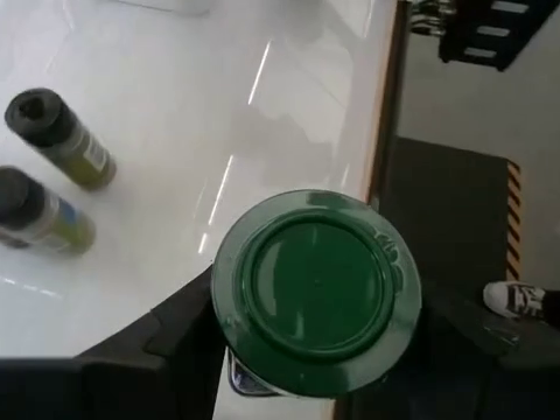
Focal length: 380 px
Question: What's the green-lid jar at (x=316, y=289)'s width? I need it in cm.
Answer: 4.5 cm.

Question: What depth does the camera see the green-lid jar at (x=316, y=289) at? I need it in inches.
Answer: 3.1 in.

